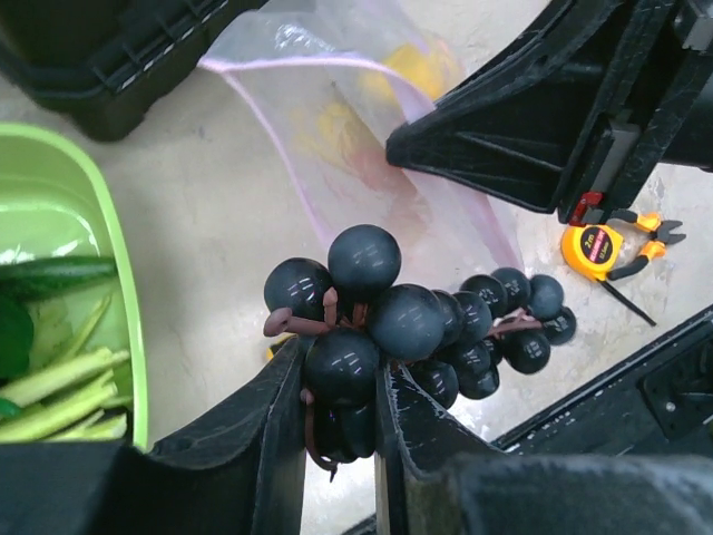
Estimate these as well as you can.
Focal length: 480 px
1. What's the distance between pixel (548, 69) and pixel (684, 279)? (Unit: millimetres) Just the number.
485
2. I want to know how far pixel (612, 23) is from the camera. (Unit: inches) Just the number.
6.4
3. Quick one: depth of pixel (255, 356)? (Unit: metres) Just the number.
0.415
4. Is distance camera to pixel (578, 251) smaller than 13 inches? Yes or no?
no
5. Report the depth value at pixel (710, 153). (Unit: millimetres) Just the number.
177
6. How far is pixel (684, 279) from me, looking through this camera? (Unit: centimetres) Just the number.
53.7
